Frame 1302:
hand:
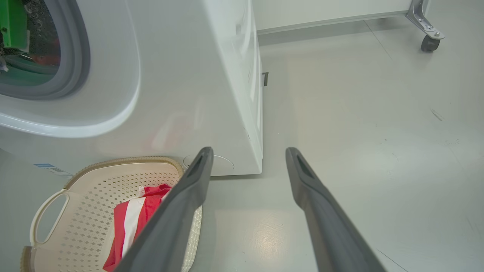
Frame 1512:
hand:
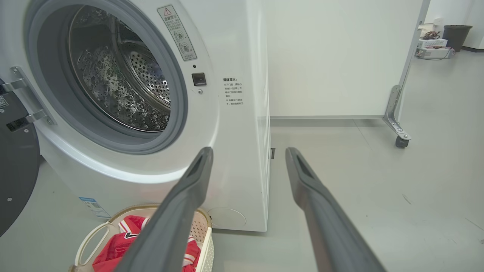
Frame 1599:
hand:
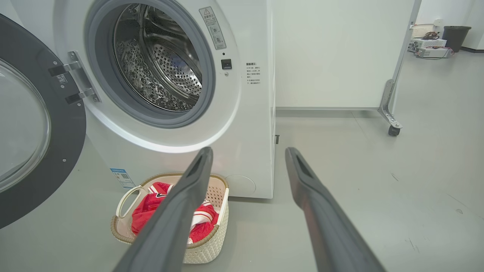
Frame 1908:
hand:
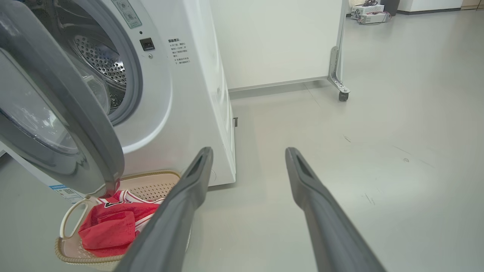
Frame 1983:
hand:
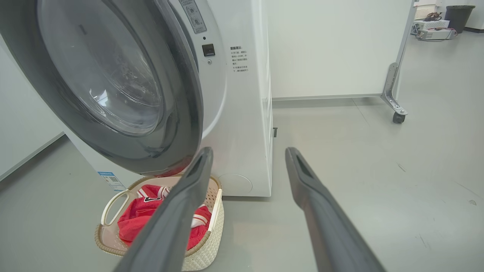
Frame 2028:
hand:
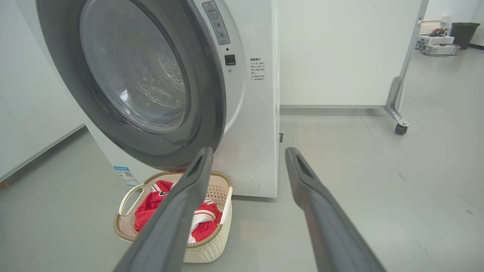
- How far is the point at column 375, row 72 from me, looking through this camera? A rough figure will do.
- 87 centimetres
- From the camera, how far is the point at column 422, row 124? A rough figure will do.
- 91 centimetres
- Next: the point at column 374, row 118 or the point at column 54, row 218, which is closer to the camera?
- the point at column 54, row 218
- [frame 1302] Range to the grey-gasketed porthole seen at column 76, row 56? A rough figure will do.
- 23 centimetres
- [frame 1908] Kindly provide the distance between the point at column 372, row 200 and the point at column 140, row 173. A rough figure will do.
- 68 centimetres
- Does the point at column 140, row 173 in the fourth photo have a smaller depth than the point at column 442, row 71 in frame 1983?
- yes
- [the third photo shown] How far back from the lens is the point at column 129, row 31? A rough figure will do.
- 66 centimetres
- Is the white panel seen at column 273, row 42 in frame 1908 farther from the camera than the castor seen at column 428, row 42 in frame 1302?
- yes
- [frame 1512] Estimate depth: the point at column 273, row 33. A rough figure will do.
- 75 centimetres
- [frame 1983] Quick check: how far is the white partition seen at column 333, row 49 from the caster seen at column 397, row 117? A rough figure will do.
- 43 centimetres
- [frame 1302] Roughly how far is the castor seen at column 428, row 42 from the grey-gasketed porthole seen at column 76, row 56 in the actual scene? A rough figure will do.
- 93 centimetres
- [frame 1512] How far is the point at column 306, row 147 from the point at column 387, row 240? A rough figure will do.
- 48 centimetres
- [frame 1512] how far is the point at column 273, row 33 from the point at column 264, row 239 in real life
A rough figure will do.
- 78 centimetres
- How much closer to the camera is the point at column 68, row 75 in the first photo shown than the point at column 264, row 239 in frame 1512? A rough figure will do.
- 29 centimetres
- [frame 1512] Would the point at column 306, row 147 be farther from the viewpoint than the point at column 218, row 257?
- yes
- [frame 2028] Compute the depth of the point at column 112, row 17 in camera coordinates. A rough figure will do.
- 39 centimetres
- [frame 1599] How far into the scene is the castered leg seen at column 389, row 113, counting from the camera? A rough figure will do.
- 94 centimetres
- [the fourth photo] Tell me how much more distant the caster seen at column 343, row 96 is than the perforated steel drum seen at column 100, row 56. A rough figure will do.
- 22 centimetres
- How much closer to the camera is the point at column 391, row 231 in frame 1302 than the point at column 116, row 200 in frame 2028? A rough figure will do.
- 38 centimetres
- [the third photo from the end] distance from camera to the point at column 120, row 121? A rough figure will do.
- 44 centimetres
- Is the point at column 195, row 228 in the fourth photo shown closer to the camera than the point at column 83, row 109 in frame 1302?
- no
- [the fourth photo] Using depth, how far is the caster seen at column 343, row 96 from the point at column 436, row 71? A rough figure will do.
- 66 centimetres
